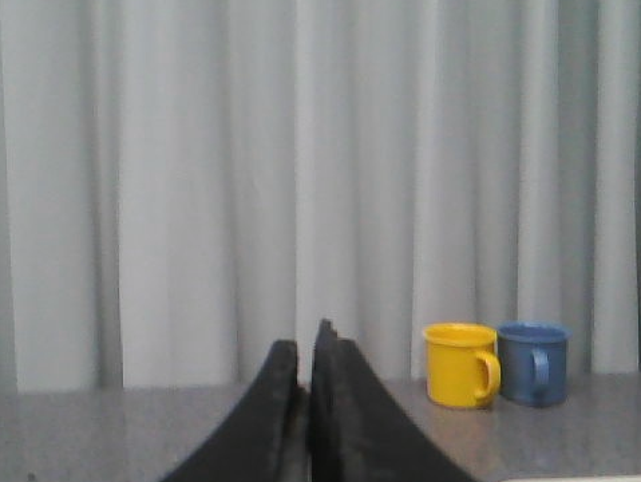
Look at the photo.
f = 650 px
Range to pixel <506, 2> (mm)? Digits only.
743
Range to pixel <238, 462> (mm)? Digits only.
77
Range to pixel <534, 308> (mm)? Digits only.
748
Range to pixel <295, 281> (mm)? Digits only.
757
